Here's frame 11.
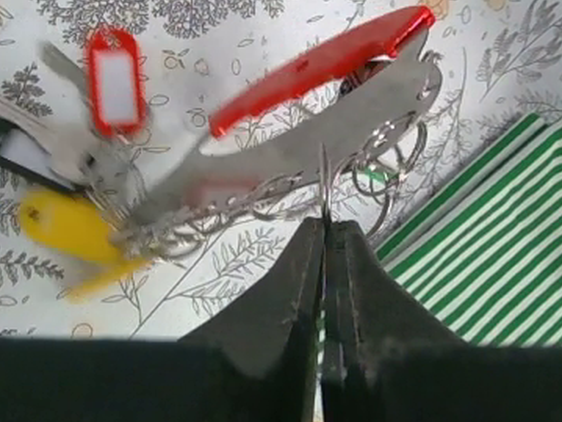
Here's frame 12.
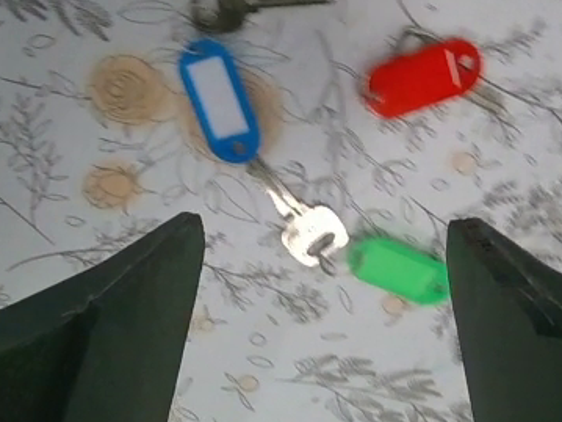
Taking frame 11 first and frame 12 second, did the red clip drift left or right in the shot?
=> Right.
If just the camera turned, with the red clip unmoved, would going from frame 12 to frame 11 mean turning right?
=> Yes.
